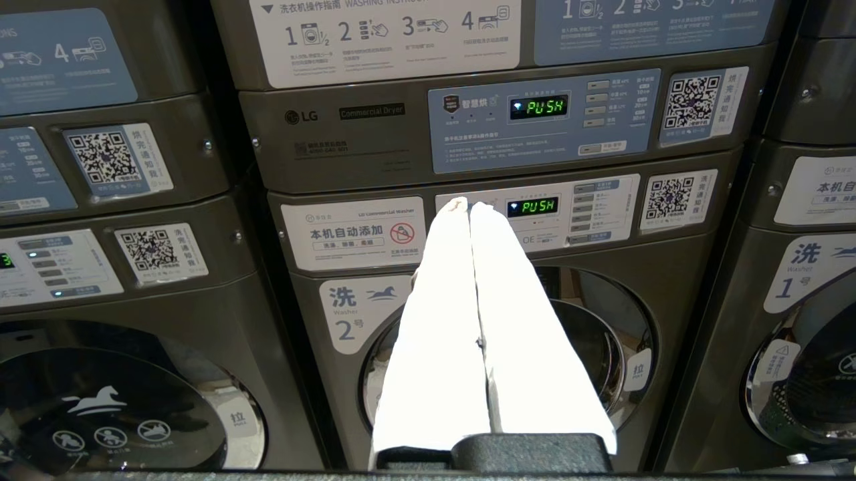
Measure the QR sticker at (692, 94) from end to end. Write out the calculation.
Real size: about 6.3 cm
Endpoints: (691, 77), (695, 126)
Apparent size = sqrt((695 - 691)^2 + (126 - 77)^2) = 49 px
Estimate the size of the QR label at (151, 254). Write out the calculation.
Real size: about 9.7 cm
Endpoints: (126, 257), (199, 249)
Apparent size = sqrt((199 - 126)^2 + (257 - 249)^2) = 73 px
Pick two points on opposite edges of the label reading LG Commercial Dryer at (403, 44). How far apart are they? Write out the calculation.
Real size: about 28.6 cm
Endpoints: (259, 44), (519, 44)
Apparent size = 519 - 259 = 260 px
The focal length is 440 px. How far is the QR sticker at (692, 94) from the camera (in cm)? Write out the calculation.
Distance from the camera = focal length * real size / apparent size = 440 * 6.3 / 49 = 56.6 cm
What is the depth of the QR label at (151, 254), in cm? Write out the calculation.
Distance from the camera = focal length * real size / apparent size = 440 * 9.7 / 73 = 58.5 cm
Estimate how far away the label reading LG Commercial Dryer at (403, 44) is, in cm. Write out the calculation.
Distance from the camera = focal length * real size / apparent size = 440 * 28.6 / 260 = 48.4 cm
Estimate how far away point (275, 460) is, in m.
0.858
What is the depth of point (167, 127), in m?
0.523
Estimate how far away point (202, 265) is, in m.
0.620
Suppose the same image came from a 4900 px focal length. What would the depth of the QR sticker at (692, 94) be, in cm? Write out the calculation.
Distance from the camera = focal length * real size / apparent size = 4900 * 6.3 / 49 = 630.0 cm
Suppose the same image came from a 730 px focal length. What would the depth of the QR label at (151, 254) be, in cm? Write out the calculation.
Distance from the camera = focal length * real size / apparent size = 730 * 9.7 / 73 = 97.0 cm
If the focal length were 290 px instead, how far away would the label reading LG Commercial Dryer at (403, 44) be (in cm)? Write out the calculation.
Distance from the camera = focal length * real size / apparent size = 290 * 28.6 / 260 = 31.9 cm
